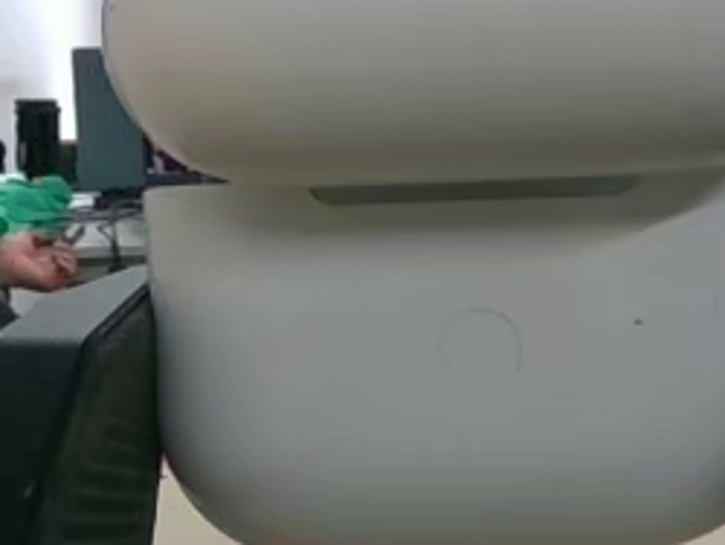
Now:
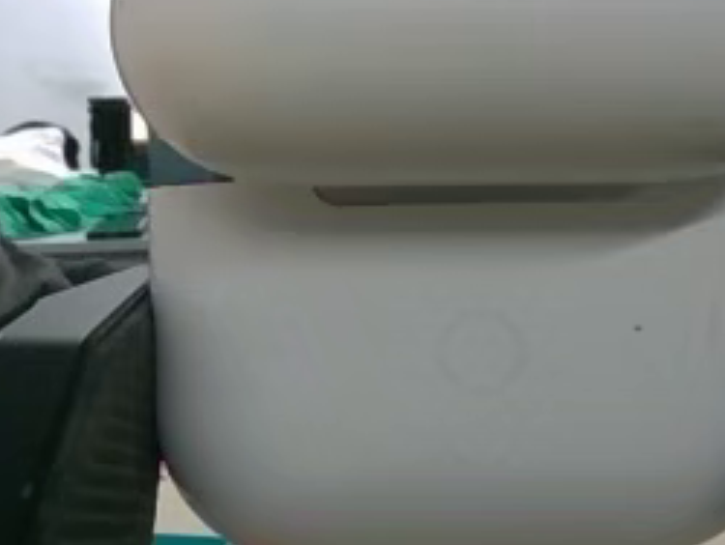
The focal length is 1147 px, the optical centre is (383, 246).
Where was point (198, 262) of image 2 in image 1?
moved
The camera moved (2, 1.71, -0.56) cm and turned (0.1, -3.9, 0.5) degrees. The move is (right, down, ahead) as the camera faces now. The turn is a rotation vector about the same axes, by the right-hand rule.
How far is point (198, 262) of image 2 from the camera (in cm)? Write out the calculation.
Match in image 1: it moved, so can't triangulate
Depth by eye ≈ 8.7 cm
